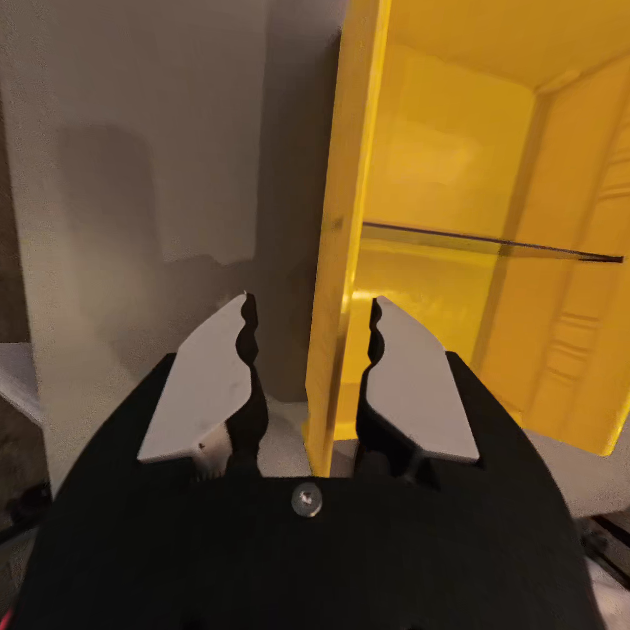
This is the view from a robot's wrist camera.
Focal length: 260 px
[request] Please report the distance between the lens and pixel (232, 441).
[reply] 6.8 cm
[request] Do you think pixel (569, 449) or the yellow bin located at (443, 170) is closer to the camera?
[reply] the yellow bin located at (443, 170)
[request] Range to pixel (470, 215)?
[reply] 22.8 cm
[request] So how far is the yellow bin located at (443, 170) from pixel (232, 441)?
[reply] 24.4 cm
